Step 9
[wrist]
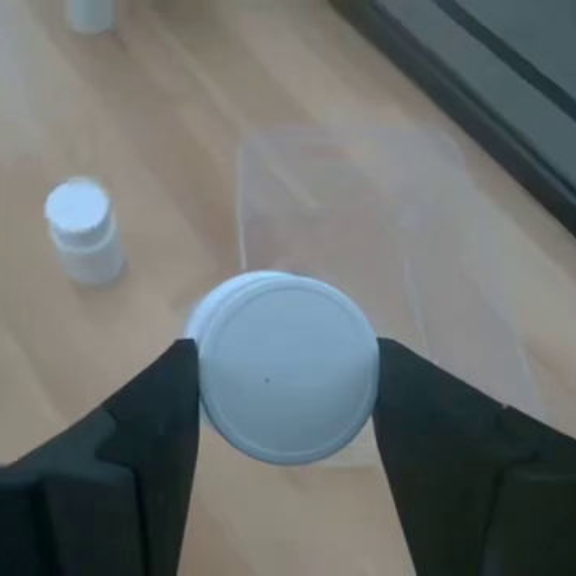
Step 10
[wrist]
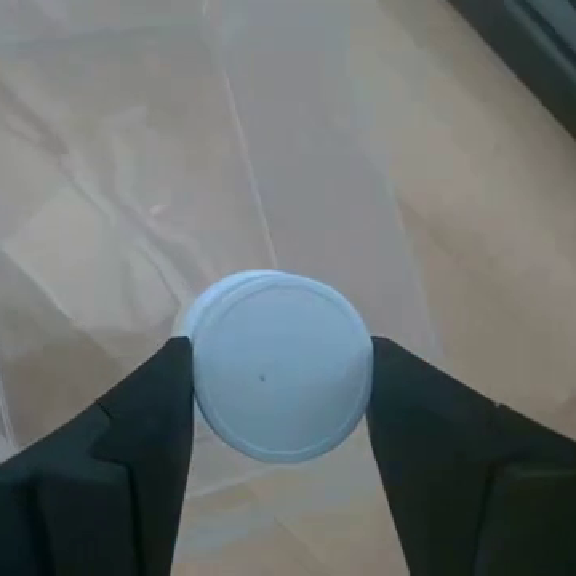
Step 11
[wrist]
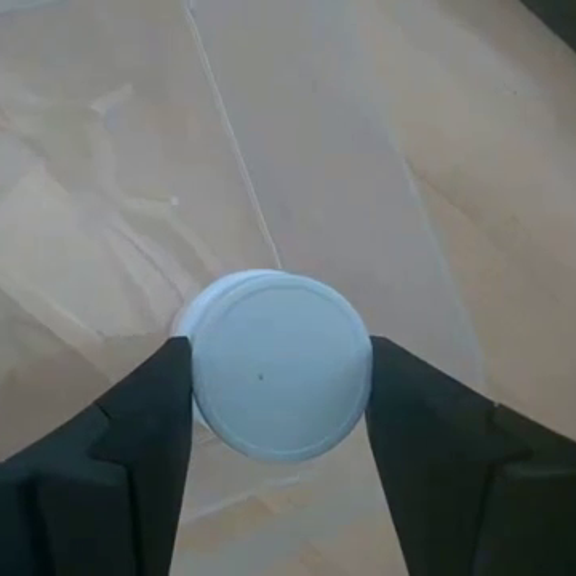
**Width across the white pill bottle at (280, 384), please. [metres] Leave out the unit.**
0.035

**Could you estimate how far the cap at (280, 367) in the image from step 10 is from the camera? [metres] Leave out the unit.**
0.095

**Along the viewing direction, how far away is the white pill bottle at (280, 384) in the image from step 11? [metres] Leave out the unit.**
0.095

